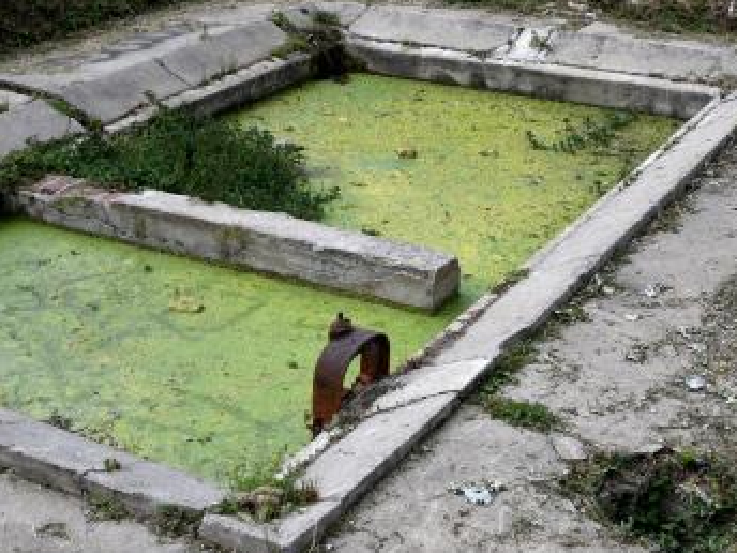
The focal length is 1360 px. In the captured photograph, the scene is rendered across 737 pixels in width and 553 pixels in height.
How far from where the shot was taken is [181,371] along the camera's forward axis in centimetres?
558

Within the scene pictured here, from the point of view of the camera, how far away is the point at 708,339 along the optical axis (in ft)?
17.8

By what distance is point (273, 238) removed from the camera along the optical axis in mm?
6432

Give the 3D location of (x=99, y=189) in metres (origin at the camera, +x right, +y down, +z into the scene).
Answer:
(-1.39, -0.45, 6.94)

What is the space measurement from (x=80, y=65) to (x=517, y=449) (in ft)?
15.9

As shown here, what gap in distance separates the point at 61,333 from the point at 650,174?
10.6 ft

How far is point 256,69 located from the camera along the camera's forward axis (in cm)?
898

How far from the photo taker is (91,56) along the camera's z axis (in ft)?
28.4

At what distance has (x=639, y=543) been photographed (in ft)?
13.8

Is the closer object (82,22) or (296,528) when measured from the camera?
(296,528)

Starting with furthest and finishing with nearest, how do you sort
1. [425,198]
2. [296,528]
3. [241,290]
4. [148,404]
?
[425,198]
[241,290]
[148,404]
[296,528]

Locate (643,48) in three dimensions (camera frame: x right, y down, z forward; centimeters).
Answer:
(184, -154, 935)

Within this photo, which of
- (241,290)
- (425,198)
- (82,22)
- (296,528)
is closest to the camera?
(296,528)

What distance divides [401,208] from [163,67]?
208 centimetres

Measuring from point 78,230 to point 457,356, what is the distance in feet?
8.18

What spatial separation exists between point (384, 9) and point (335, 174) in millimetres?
2610

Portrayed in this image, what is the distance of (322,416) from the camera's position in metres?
4.95

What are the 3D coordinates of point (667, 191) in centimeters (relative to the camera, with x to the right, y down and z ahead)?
(144, -41, 674)

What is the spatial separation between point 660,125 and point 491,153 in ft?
4.20

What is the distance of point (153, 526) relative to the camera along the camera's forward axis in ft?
13.6

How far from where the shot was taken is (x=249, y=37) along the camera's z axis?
9242mm

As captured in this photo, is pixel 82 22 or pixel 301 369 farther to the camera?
pixel 82 22
